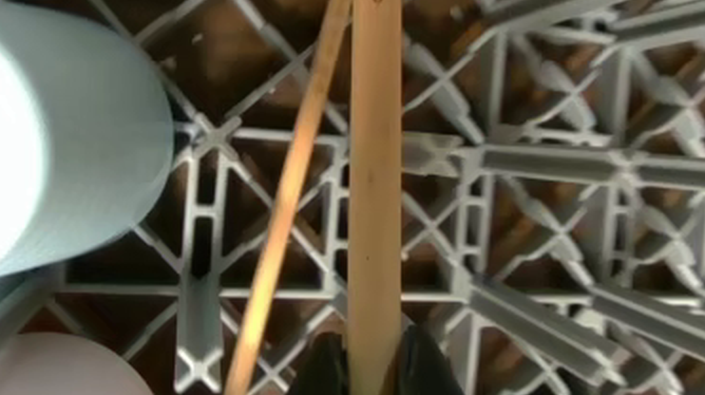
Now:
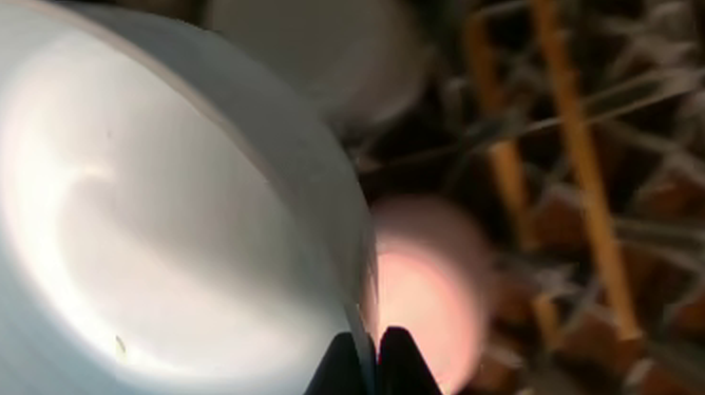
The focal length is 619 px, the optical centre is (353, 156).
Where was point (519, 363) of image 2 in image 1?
out of view
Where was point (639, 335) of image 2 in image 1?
out of view
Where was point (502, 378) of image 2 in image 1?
out of view
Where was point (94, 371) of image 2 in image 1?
out of view
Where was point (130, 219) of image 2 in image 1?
out of view
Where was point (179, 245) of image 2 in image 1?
out of view
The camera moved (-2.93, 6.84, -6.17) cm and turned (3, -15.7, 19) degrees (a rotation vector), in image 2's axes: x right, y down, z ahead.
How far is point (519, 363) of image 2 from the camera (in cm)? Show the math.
Same point in image 1: out of view, so can't triangulate
Depth ≈ 26.8 cm
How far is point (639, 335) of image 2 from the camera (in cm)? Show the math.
Same point in image 1: out of view, so can't triangulate
Depth ≈ 26.6 cm
